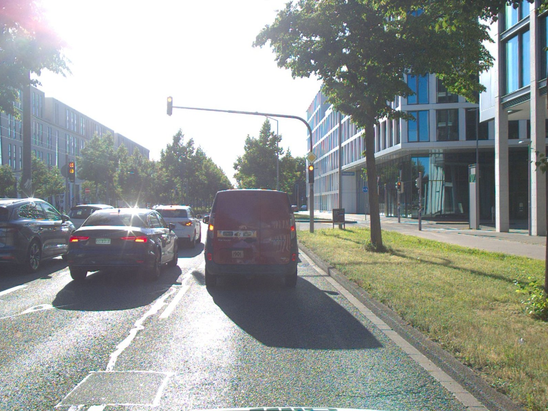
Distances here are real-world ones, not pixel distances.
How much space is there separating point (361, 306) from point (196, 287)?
3243mm

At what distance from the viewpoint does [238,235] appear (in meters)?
9.92

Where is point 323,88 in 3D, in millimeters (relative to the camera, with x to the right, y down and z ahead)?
(1621, -3637, 18074)

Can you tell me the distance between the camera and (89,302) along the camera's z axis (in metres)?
8.56

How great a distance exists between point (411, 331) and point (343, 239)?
15.7 meters

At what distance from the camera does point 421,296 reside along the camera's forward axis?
849 cm

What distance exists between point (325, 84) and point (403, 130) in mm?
36419

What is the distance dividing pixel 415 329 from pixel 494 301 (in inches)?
101

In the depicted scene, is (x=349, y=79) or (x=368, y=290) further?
(x=349, y=79)

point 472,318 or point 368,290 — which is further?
point 368,290

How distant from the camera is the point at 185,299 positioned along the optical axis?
896 centimetres

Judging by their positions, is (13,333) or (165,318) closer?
(13,333)

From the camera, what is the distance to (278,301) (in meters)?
8.73

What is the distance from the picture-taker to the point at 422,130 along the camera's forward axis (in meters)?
53.0

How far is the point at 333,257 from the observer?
14.4 meters

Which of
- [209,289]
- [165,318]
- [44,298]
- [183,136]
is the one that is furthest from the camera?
[183,136]

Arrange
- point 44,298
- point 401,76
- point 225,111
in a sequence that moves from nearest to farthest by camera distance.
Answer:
1. point 44,298
2. point 401,76
3. point 225,111

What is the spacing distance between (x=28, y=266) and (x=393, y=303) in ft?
26.6

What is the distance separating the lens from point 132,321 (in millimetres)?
7294

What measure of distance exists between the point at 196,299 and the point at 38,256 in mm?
5372

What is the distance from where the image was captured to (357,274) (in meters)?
11.0

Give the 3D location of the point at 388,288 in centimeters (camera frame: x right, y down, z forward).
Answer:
(188, 131, 914)

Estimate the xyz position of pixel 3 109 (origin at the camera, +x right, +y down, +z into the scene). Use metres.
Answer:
(-9.12, -3.07, 18.45)
